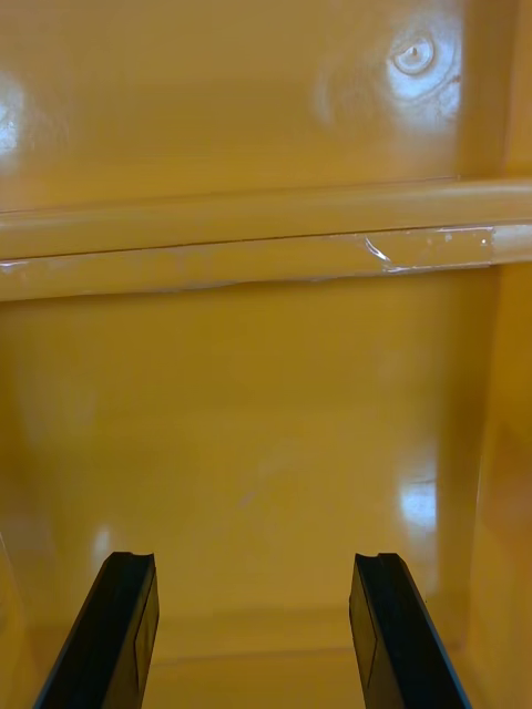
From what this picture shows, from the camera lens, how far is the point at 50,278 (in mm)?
169

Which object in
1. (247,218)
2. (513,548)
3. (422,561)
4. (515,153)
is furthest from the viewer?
(422,561)

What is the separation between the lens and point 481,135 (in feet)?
0.697

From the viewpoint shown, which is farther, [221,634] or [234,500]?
[221,634]

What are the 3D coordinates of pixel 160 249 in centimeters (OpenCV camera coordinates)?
(-3.6, -3.9, 16.5)

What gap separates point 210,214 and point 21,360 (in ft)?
0.485

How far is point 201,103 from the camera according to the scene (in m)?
0.205

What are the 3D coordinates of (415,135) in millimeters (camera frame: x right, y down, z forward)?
(77, -107, 212)

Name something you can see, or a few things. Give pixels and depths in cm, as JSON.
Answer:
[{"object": "bare orange bin floor", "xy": [256, 443], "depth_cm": 25.8}]

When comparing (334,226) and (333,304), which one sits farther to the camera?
(333,304)

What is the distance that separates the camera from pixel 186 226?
163 millimetres

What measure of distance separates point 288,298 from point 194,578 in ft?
0.634

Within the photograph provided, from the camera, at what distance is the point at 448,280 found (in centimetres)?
23.2

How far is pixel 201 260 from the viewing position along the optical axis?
166 millimetres

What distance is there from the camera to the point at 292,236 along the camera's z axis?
16.5cm

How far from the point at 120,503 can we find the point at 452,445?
0.205 m

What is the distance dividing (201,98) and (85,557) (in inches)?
10.85

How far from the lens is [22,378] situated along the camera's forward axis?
0.797ft
